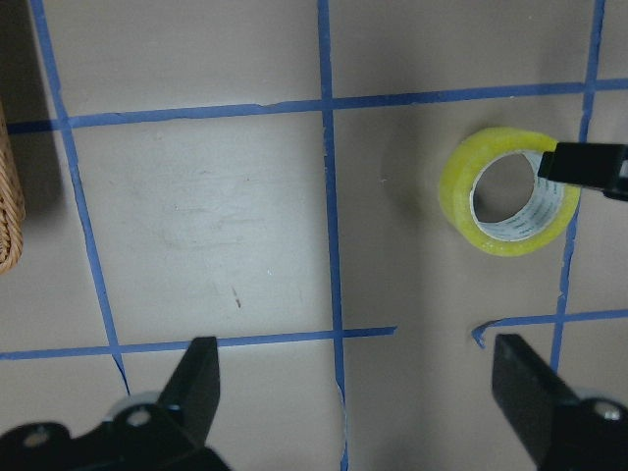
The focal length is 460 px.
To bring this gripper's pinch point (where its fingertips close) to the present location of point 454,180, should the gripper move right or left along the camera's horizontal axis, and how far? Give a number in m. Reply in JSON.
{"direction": "right", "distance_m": 0.095}

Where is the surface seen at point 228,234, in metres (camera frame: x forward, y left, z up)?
(0.393, 0.081, 0.000)

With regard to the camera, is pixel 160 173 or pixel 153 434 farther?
pixel 160 173

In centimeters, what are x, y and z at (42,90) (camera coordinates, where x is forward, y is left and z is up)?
(34.0, 20.8, 10.7)

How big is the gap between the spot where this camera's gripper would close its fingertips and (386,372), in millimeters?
320

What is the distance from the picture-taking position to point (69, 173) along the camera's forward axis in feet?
1.19

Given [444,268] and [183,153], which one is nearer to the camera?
[183,153]

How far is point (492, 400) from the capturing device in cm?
49.0

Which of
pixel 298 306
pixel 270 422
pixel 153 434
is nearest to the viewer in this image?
pixel 153 434

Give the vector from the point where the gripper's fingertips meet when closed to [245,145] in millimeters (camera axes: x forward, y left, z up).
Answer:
(211, 73, 110)

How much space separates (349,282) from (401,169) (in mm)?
112

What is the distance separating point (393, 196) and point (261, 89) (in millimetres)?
142

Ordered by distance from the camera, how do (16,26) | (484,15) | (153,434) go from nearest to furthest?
(153,434) → (16,26) → (484,15)

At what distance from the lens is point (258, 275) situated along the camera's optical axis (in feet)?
1.34

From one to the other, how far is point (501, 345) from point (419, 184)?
275mm

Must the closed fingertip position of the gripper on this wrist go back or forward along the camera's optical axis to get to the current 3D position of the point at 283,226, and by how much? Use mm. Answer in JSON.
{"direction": "forward", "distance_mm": 238}

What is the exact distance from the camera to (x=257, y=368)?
0.44 meters

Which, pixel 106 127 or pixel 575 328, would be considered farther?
pixel 575 328

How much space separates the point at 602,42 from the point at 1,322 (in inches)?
22.22

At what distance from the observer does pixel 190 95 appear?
0.35 m

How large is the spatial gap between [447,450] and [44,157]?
0.49 m

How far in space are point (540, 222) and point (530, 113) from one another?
0.327 feet

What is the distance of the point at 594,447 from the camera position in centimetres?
8.5

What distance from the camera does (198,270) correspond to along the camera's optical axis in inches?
15.77

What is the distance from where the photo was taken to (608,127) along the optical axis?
0.41 metres

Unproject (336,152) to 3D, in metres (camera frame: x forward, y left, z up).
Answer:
(0.381, -0.011, 0.068)

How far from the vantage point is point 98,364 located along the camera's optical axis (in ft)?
1.37
